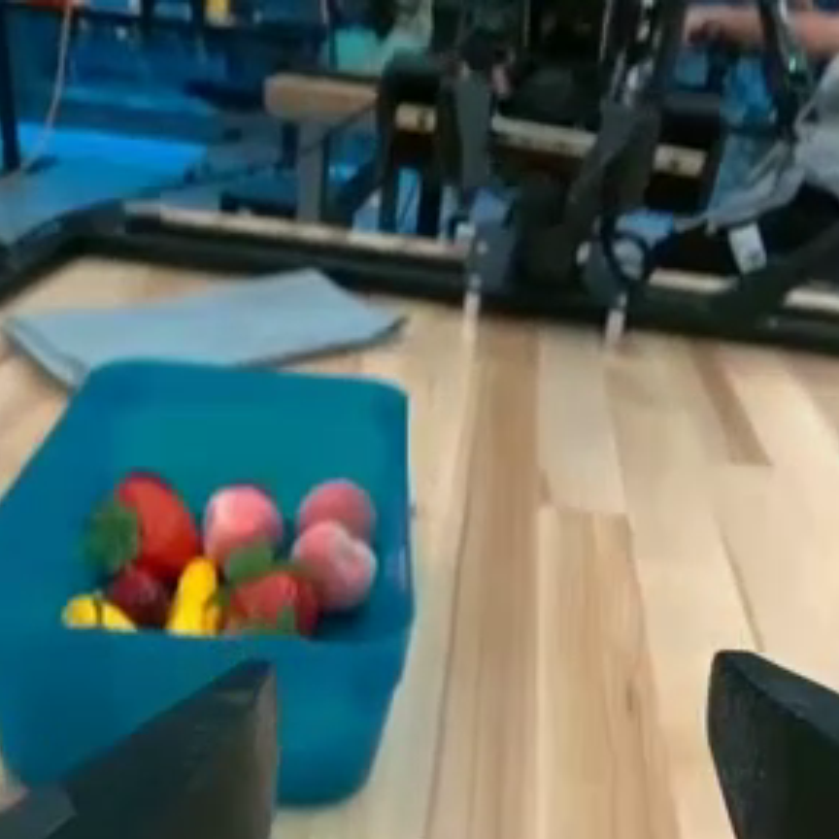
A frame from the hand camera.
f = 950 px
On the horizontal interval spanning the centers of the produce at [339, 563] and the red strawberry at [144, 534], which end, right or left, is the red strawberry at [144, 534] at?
left

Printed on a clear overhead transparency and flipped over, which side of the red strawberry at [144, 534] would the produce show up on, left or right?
left

